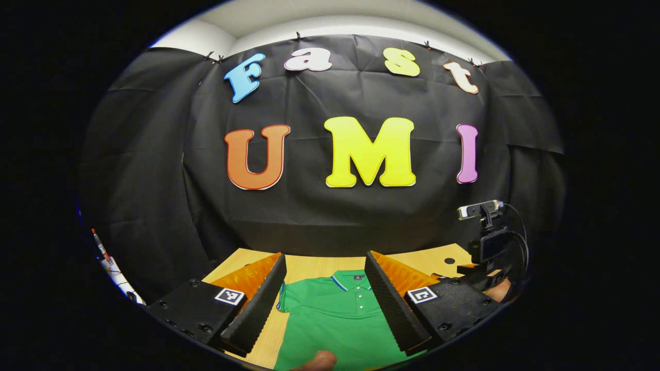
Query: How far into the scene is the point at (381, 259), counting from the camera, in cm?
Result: 12.6 cm
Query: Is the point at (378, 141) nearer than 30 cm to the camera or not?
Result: No
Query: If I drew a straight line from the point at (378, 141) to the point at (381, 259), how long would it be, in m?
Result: 0.535 m
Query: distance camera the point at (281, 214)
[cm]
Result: 62.6 cm
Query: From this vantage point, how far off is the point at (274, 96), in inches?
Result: 22.9 in
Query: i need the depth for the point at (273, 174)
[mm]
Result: 606 mm
